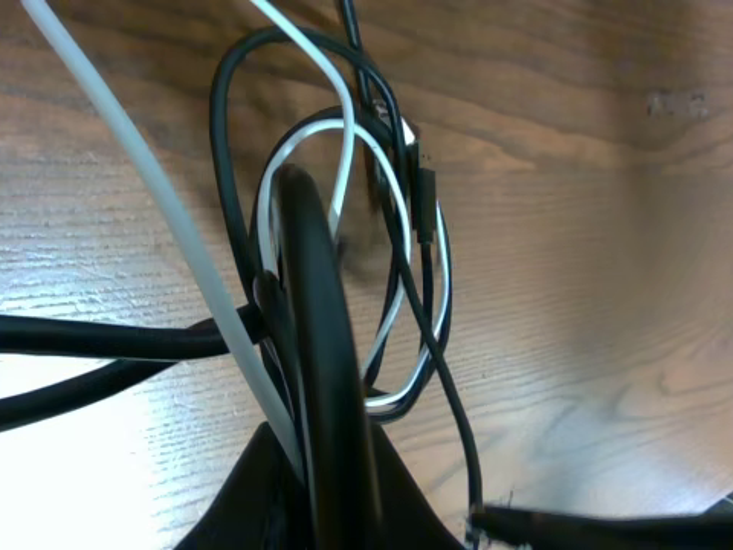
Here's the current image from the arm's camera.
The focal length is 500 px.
From the lens, the surface at x=264, y=497 is about 6.0 cm away.
The surface at x=384, y=399 is at a depth of 25.8 cm.
Between the surface at x=561, y=347 and the surface at x=41, y=440, the object deeper in the scene is the surface at x=561, y=347.
